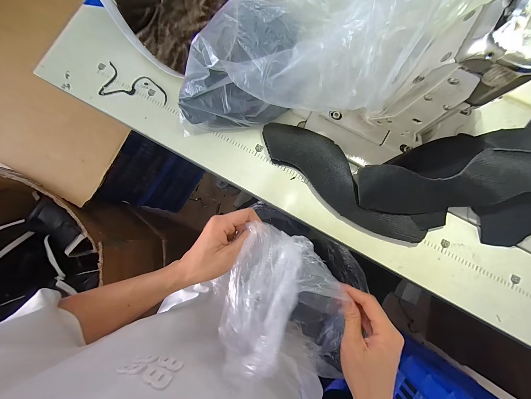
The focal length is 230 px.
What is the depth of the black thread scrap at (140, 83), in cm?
37.3
